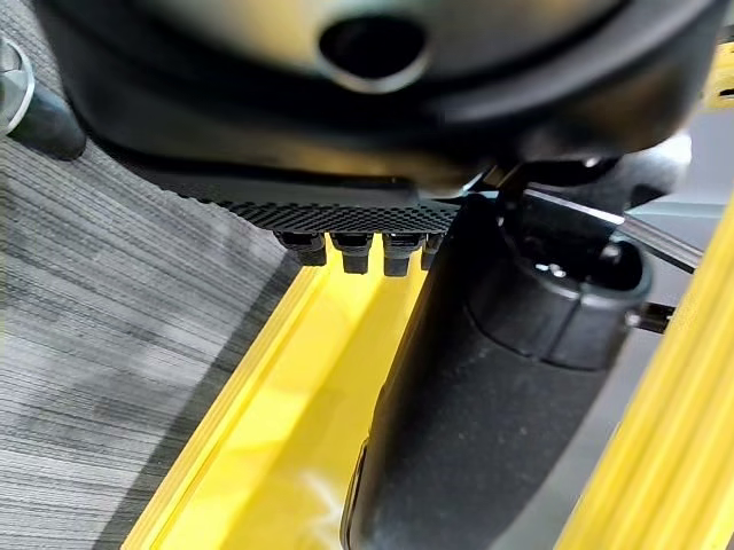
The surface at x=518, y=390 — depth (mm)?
67 mm, roughly.
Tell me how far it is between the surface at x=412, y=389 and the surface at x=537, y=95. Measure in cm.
approx 5.9 cm
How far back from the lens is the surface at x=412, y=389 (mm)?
I'd say 77 mm.
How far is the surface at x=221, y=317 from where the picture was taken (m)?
Its depth is about 0.584 m.
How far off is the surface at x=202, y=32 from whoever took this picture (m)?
Approximately 0.041 m.
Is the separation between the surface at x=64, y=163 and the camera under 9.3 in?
no
